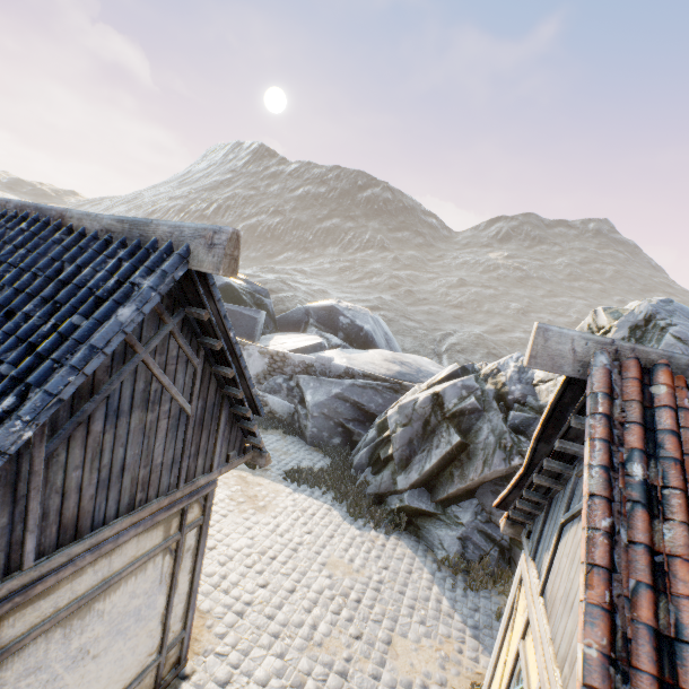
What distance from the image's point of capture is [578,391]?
3.14 meters

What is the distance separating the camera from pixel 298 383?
614 inches

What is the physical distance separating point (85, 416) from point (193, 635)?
195 inches

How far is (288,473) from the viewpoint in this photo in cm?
1128

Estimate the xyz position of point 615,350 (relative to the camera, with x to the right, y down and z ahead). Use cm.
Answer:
(205, 5, 276)

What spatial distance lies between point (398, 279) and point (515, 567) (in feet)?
202

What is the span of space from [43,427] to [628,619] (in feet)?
12.9

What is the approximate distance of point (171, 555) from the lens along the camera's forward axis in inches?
177

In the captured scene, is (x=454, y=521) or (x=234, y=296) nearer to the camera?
(x=454, y=521)

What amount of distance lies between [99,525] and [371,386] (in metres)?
11.9

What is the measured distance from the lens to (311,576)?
24.7 feet

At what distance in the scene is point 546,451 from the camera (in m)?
3.86

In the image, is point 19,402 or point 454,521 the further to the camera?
point 454,521

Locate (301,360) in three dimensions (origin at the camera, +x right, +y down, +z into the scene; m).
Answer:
(-1.98, 0.75, 16.33)

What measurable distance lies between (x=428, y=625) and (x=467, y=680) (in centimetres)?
105

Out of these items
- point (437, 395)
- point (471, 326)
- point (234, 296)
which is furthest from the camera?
point (471, 326)

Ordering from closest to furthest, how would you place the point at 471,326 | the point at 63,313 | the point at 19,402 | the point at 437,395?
the point at 19,402 < the point at 63,313 < the point at 437,395 < the point at 471,326

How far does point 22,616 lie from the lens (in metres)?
2.93

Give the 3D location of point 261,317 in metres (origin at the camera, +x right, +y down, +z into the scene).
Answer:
(-4.85, -1.53, 21.05)

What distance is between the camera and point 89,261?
10.8 feet

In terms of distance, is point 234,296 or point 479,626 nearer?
point 479,626

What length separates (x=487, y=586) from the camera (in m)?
8.22

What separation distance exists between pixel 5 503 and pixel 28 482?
0.18 meters
